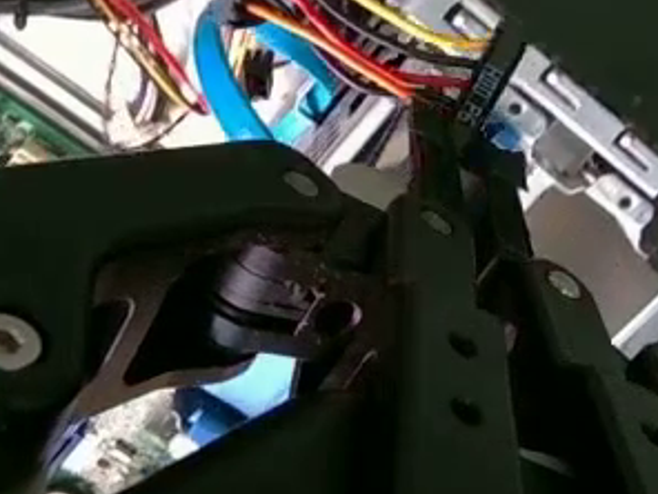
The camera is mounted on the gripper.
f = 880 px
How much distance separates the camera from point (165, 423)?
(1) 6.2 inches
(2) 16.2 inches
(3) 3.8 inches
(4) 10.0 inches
2
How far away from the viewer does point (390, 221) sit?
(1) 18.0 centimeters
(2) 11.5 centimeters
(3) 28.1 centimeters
2
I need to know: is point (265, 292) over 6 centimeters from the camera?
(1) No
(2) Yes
2
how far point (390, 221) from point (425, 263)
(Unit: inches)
0.5 inches
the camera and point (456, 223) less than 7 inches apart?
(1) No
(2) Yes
2
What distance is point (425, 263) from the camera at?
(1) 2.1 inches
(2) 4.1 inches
2
